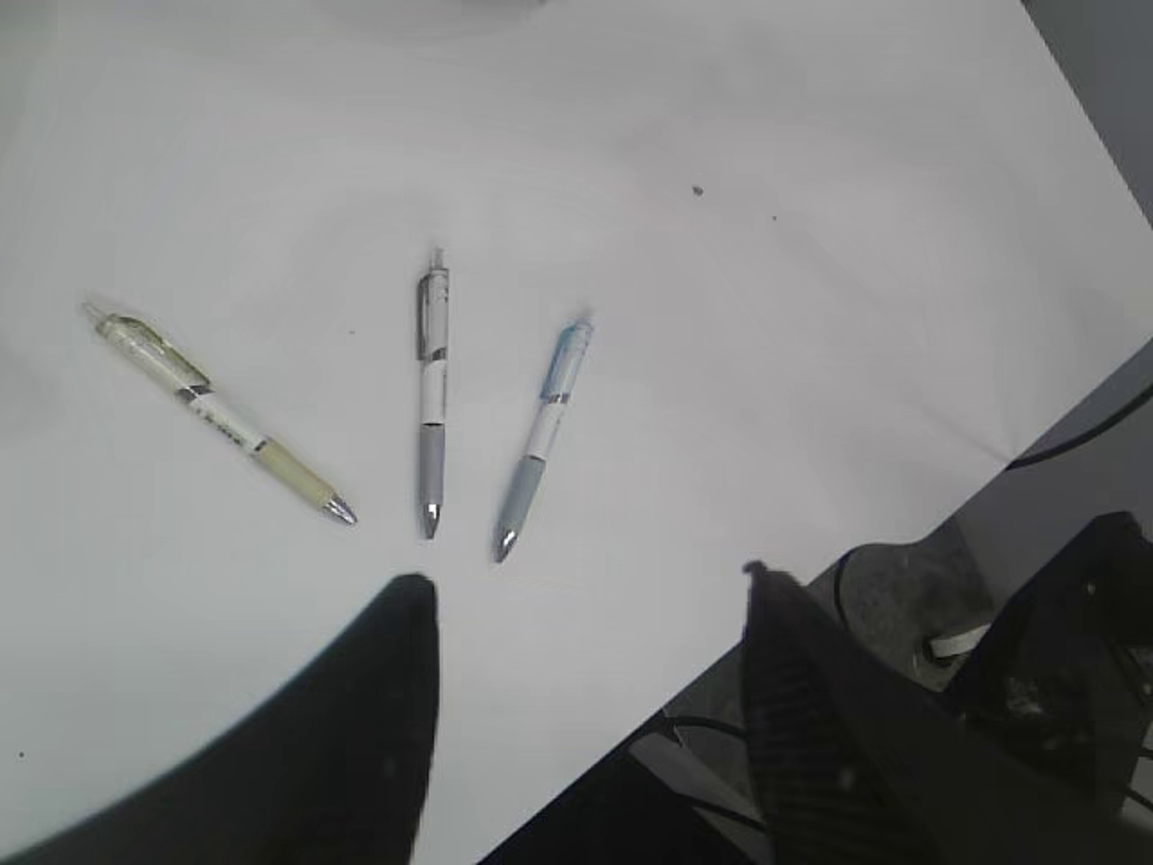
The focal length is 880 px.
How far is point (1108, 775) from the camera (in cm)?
53.0
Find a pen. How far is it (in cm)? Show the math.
Location: (130, 334)
Opposite edges: (93, 305), (353, 521)
Size in the image = √((353 - 93)² + (521 - 305)²) = 338 px
True size ≈ 14.7 cm
Depth = focal length × true size / size in the image = 880 × 14.7 / 338 = 38.3 cm
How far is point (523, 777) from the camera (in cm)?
42.0
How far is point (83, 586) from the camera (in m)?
0.363
